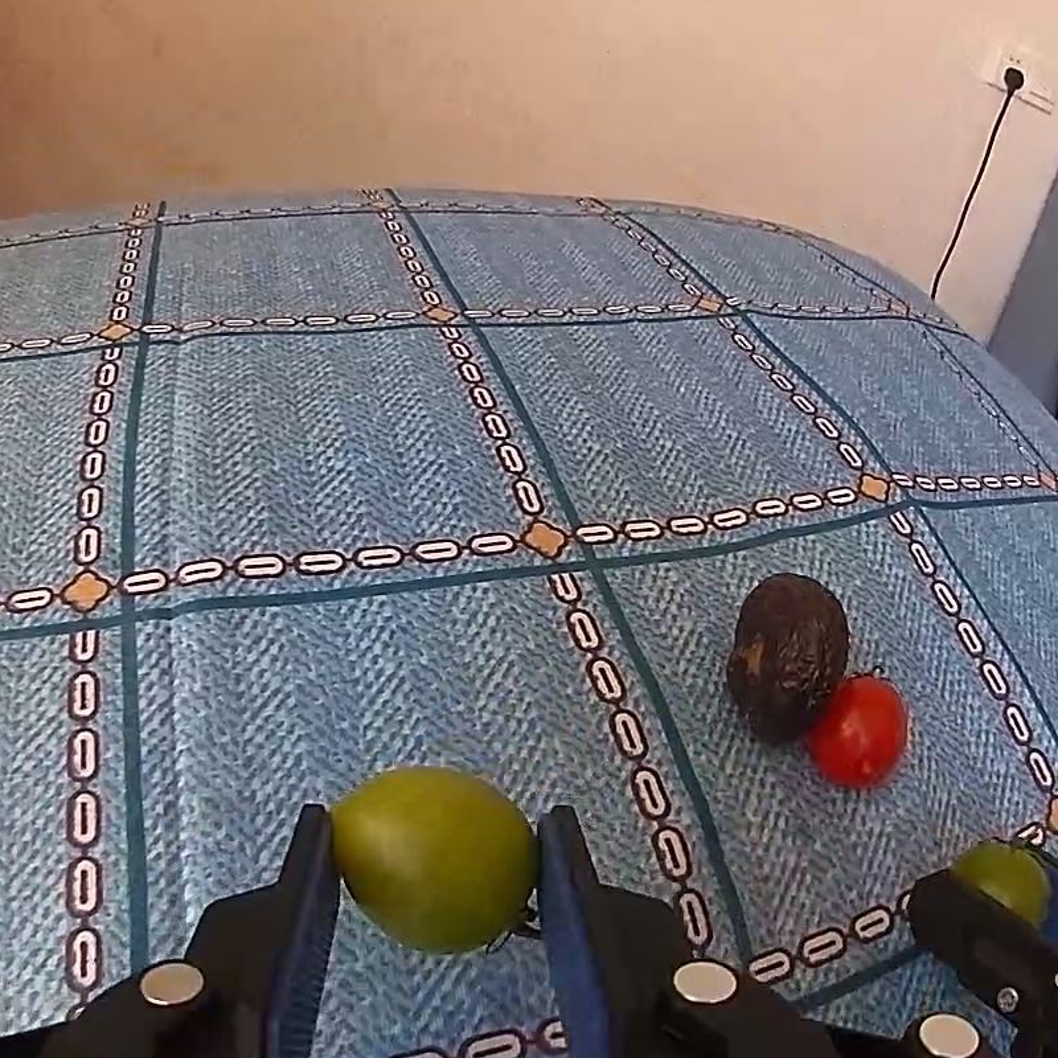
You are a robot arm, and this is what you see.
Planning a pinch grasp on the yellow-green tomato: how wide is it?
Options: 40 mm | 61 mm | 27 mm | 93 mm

27 mm

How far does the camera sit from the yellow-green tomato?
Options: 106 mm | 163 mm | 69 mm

106 mm

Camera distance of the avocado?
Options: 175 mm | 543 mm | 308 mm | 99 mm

175 mm

